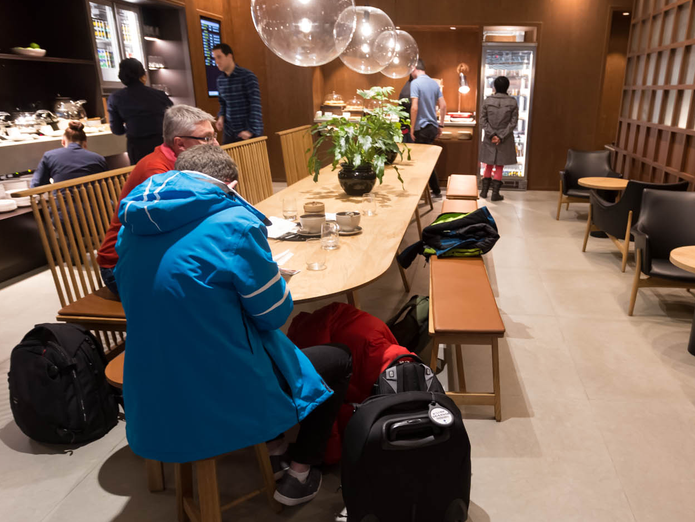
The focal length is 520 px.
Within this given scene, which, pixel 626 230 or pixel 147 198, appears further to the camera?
pixel 626 230

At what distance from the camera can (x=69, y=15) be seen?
5102 millimetres

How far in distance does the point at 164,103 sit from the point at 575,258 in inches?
147

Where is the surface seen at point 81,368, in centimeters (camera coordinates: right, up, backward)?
(-106, -44, -230)

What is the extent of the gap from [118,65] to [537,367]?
499 cm

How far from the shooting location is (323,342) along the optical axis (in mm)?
2216

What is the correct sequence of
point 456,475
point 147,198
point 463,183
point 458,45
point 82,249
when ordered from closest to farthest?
point 147,198
point 456,475
point 82,249
point 463,183
point 458,45

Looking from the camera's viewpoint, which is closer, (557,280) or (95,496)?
(95,496)

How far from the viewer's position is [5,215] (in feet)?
14.3

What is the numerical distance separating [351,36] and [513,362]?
190cm

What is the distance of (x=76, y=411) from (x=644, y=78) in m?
5.76

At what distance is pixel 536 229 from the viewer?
5.35 metres

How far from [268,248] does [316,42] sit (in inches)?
53.3

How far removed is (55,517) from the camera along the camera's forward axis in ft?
6.47

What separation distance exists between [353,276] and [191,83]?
542 centimetres

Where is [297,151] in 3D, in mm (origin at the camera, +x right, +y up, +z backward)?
(-424, 1015, -5008)

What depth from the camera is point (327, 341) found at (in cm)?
222

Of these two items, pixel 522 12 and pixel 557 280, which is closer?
pixel 557 280

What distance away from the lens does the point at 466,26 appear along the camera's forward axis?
23.0ft

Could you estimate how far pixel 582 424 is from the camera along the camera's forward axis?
7.29ft

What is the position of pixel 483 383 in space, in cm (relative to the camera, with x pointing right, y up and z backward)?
(71, -63, -260)

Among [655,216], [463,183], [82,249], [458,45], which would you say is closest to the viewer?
[82,249]

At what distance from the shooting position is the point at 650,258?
315 centimetres
